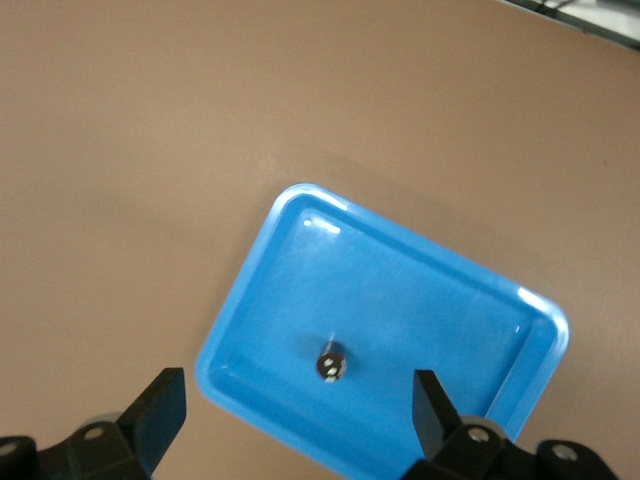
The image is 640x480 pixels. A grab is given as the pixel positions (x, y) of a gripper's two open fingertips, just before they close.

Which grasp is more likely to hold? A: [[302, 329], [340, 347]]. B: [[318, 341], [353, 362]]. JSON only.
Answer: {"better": "B", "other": "finger_hits_object"}

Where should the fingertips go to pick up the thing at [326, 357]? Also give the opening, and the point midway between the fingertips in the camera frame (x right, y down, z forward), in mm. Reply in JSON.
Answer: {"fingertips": [[309, 352], [356, 363]], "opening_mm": 52, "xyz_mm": [10, 123, 419]}

